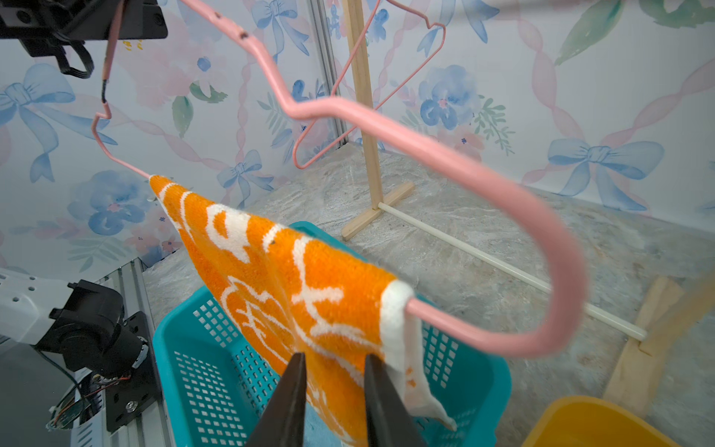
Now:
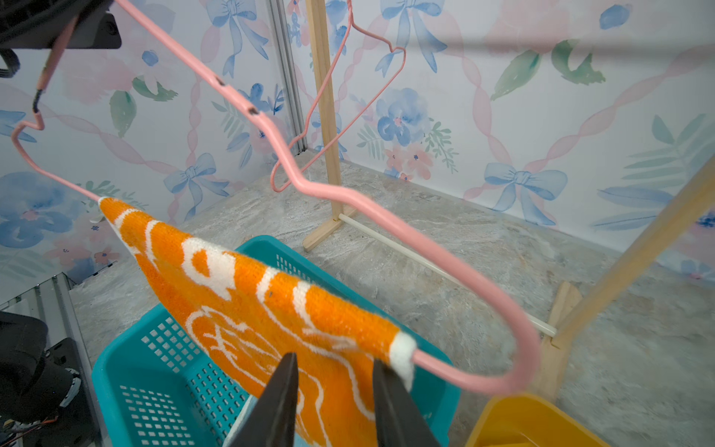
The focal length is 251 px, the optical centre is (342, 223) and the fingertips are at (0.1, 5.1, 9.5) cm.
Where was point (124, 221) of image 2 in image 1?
[166, 193]
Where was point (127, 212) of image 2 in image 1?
[168, 185]
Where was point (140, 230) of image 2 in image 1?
[177, 199]
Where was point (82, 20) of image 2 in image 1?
[127, 4]
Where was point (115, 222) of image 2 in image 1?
[160, 195]
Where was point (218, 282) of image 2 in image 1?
[235, 242]
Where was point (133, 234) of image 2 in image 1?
[173, 205]
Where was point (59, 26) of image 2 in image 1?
[110, 13]
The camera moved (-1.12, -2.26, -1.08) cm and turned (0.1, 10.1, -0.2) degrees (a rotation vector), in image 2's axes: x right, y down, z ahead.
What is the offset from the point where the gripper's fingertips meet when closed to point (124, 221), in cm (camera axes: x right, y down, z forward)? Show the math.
Match in image 1: (166, 193)
Lens distortion: small
With the camera's turn undone = (166, 193) rotated by (-0.1, -10.1, 0.2) degrees = (90, 188)
Shift in x = 90 - 124 = -34 px
Pixels from centre = 90 - 342 = -252 px
Depth = (focal length * move right - pixels from centre * move ahead) / shift = (251 * (-1.12) - (-252) * (-1.08)) / (-34) = (-281.12 - 272.16) / (-34) = -553.28 / (-34) = 16.3 cm
Right of the camera = (x - centre x) * depth / focal length = (124 - 342) * 16.3 / 251 = -14.2 cm
Down from the camera = (y - centre y) * depth / focal length = (221 - 223) * 16.3 / 251 = -0.1 cm
Offset = (right, down, depth) - fingertips = (-14.2, -0.1, 16.3) - (0.1, 5.1, 9.5) = (-14.3, -5.2, 6.8) cm
Between the fingers? no
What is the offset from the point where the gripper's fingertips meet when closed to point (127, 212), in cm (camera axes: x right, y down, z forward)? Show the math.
Match in image 1: (168, 185)
Lens distortion: small
With the camera's turn undone = (168, 185) rotated by (-0.1, -10.1, 0.2) degrees = (93, 179)
Shift in x = 93 - 127 = -34 px
Pixels from centre = 93 - 342 = -249 px
Depth = (focal length * move right - pixels from centre * move ahead) / shift = (251 * (-1.12) - (-249) * (-1.08)) / (-34) = (-281.12 - 268.92) / (-34) = -550.04 / (-34) = 16.2 cm
Right of the camera = (x - centre x) * depth / focal length = (127 - 342) * 16.2 / 251 = -13.9 cm
Down from the camera = (y - centre y) * depth / focal length = (212 - 223) * 16.2 / 251 = -0.7 cm
Offset = (right, down, depth) - fingertips = (-13.9, -0.7, 16.2) - (0.1, 5.1, 9.5) = (-14.0, -5.8, 6.7) cm
Between the fingers? no
